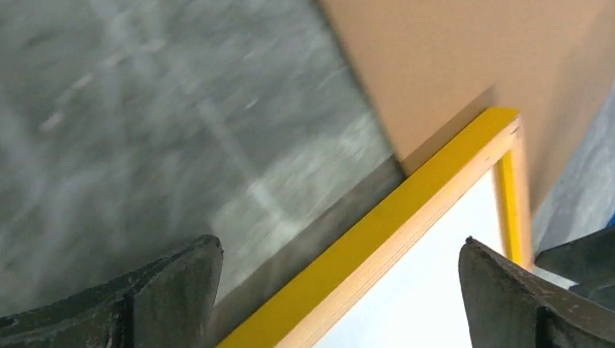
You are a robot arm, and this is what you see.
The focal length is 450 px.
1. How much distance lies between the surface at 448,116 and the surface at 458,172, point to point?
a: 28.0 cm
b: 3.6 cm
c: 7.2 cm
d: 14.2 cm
b
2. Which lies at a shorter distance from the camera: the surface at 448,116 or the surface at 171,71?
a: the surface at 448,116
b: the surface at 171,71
b
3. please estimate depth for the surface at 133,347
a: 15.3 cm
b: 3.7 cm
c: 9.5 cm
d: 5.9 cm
c
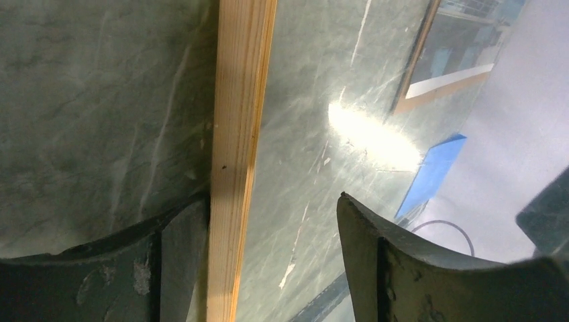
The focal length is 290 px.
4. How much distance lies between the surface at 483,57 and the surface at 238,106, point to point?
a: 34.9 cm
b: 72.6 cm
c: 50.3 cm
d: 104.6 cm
c
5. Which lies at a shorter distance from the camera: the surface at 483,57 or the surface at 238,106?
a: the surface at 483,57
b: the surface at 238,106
b
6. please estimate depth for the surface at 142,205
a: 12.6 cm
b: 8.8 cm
a
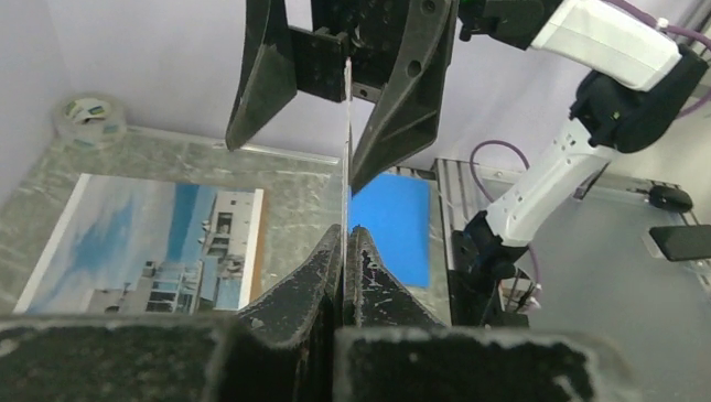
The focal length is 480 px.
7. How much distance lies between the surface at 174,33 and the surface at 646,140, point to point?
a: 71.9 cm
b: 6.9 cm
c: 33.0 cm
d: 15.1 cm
a
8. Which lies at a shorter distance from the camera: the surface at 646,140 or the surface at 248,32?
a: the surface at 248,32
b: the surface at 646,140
a
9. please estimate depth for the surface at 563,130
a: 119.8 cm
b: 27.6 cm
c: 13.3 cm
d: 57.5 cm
d
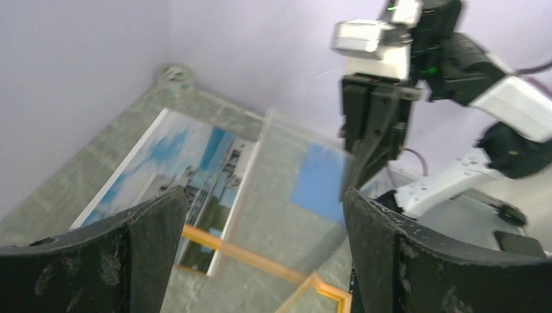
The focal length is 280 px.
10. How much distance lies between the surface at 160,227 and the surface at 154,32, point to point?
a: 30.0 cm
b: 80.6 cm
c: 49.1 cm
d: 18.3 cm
b
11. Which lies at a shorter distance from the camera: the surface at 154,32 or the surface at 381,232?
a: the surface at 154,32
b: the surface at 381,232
b
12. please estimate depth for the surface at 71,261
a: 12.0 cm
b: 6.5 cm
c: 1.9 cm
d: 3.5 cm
b
